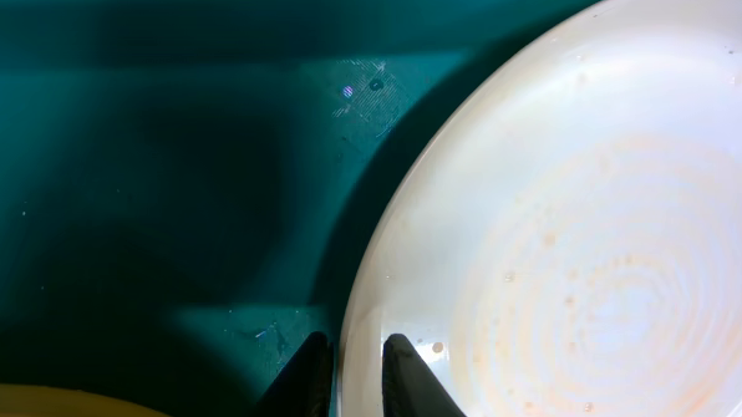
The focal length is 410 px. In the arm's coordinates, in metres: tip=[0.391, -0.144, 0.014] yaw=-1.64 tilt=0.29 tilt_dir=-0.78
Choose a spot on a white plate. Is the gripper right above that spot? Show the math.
White plate: pixel (557, 269)
Spot straight below the gripper: (346, 326)
Error right in the image ≈ 0.059 m
Error up in the image ≈ 0.012 m
Image right, in the arm's axes = (cos(yaw), sin(yaw)) = (cos(-1.64), sin(-1.64)) = (-0.069, -0.998)
Image up, in the arm's axes = (-sin(yaw), cos(yaw)) = (0.998, -0.069)
Move = error right × image right + error up × image up = 0.059 × (-0.069, -0.998) + 0.012 × (0.998, -0.069) = (0.008, -0.060) m
Target = tip + move = (0.391, -0.144) + (0.008, -0.060) = (0.399, -0.204) m
Distance to move = √(0.008² + (-0.060)²) = 0.061 m
Lined up (within 0.02 m)? 0.061 ≥ 0.02, so no
